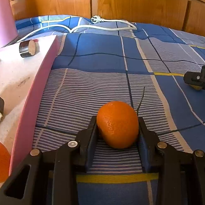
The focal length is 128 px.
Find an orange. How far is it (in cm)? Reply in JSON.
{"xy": [117, 127], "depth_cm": 9.2}
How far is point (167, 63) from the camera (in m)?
0.23
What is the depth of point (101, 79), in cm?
17.6
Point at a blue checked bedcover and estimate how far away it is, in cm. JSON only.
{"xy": [159, 50], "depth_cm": 26.6}
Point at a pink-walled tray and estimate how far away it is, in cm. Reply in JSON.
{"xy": [35, 88], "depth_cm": 11.5}
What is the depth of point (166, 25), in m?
0.45
